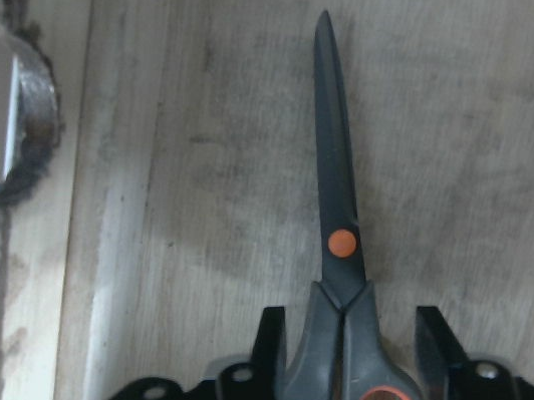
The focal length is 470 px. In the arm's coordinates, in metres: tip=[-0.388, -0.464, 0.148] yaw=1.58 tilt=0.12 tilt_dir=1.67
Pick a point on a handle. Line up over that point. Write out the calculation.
Handle: at (369, 372)
Where the gripper would land: (353, 326)
Offset right in the picture ≈ 0.005 m
Offset up in the picture ≈ -0.015 m
Picture right, in the arm's axes = (cos(yaw), sin(yaw)) = (cos(1.58), sin(1.58)) = (-0.009, 1.000)
Picture up, in the arm's axes = (-sin(yaw), cos(yaw)) = (-1.000, -0.009)
Move = offset right * picture right + offset up * picture up = 0.005 * (-0.009, 1.000) + (-0.015) * (-1.000, -0.009) = (0.015, 0.005) m
Target = tip + move = (-0.388, -0.464) + (0.015, 0.005) = (-0.373, -0.459) m
Distance to move = sqrt(0.015^2 + 0.005^2) = 0.016 m
Lined up before moving (within 0.02 m)? 0.016 < 0.02, so yes
